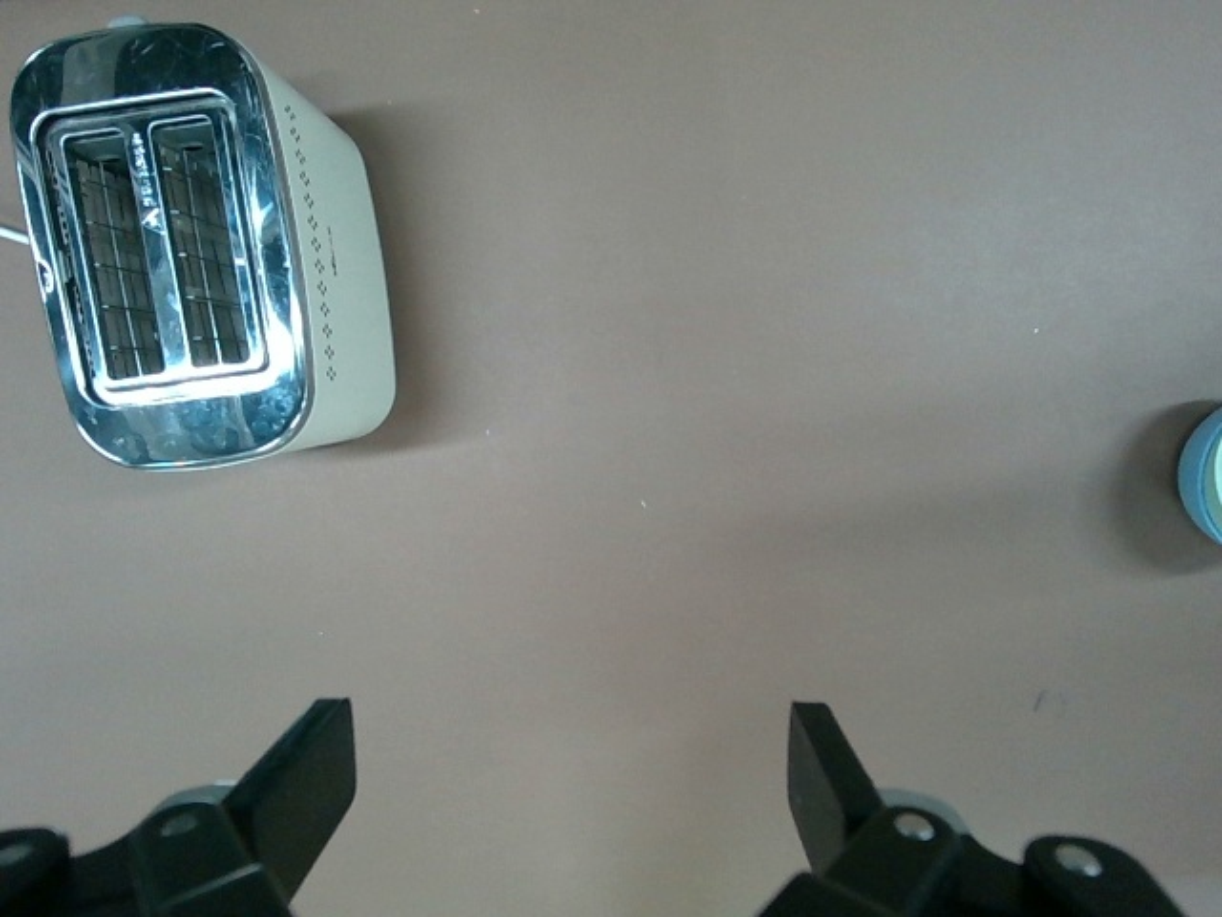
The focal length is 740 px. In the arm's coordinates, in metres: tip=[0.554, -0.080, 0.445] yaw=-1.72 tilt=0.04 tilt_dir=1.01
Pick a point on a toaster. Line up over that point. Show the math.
Toaster: pixel (205, 247)
Going straight down, the gripper lands at: (625, 503)
Gap right in the picture ≈ -0.252 m
Gap up in the picture ≈ 0.183 m
Picture right, in the arm's axes = (cos(yaw), sin(yaw)) = (cos(-1.72), sin(-1.72)) = (-0.149, -0.989)
Picture up, in the arm's axes = (-sin(yaw), cos(yaw)) = (0.989, -0.149)
Move = gap right × picture right + gap up × picture up = -0.252 × (-0.149, -0.989) + 0.183 × (0.989, -0.149) = (0.219, 0.222) m
Target = tip + move = (0.554, -0.080) + (0.219, 0.222) = (0.773, 0.142) m
Distance to move = √(0.219² + 0.222²) = 0.312 m
Lined up before the move (within 0.02 m)? 0.312 ≥ 0.02, so no
